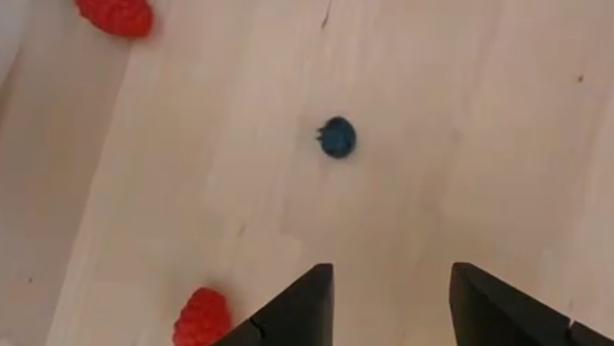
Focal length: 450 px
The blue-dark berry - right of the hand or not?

No

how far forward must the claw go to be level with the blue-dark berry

About 7.6 centimetres

